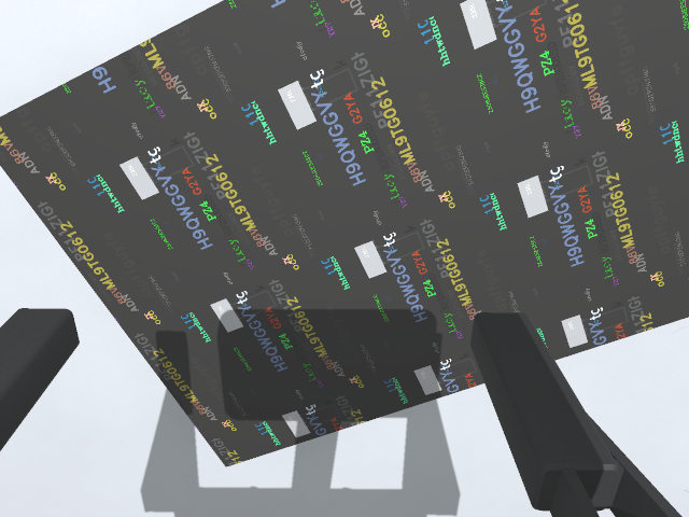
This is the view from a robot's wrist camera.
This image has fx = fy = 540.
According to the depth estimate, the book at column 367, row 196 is 0.16m from the camera.
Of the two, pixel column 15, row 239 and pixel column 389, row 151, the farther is pixel column 15, row 239.
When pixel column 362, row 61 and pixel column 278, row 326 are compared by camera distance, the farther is pixel column 278, row 326.
